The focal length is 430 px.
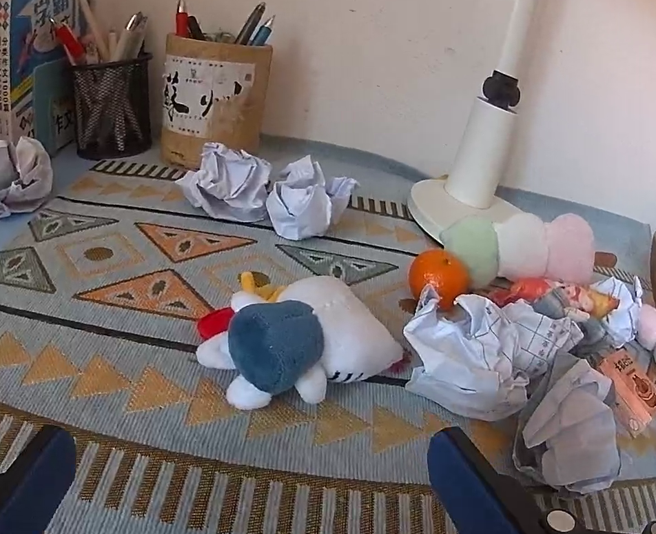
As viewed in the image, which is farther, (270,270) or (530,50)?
(530,50)

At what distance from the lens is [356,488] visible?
153 millimetres

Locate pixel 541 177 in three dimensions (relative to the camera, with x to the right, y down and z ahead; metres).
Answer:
(0.264, -0.111, 0.464)

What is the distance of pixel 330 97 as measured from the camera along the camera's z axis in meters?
0.420

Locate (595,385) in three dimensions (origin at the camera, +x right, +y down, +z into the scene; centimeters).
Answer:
(12.4, 4.8, 16.0)

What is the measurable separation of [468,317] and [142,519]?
162 millimetres

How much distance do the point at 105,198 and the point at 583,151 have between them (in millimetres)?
520

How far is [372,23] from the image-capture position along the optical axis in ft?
1.236

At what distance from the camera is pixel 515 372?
20.7 cm

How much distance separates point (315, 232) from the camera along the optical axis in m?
0.287

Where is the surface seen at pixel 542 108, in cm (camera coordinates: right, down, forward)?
(25.1, -18.2, 41.8)

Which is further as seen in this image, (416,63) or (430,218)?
(416,63)

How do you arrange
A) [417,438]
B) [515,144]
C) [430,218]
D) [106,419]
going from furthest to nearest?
[515,144]
[430,218]
[417,438]
[106,419]

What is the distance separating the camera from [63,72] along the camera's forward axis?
0.327m

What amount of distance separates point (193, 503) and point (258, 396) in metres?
0.051

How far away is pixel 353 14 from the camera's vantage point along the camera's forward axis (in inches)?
14.63

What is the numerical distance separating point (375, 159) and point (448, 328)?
11.92 inches

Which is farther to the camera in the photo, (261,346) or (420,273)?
(420,273)

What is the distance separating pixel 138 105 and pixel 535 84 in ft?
1.379

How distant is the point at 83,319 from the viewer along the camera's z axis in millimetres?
191

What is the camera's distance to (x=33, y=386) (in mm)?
149

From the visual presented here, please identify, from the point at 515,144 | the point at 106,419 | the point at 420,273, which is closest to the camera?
the point at 106,419

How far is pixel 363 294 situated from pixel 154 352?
0.432ft
